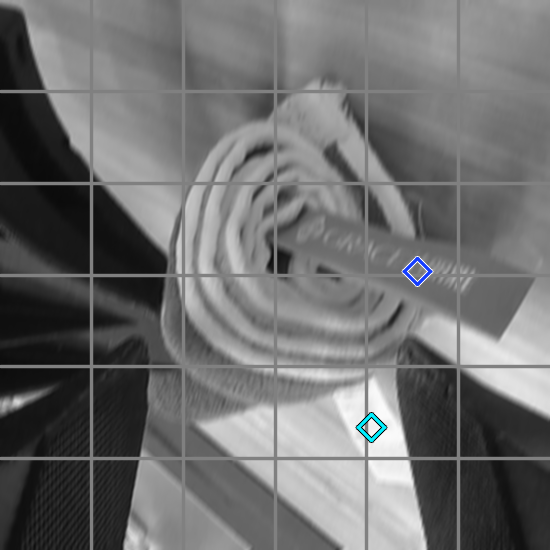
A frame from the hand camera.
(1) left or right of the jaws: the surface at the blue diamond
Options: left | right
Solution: right
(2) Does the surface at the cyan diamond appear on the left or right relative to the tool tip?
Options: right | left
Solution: right
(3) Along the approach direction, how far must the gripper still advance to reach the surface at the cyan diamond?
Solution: 3 cm
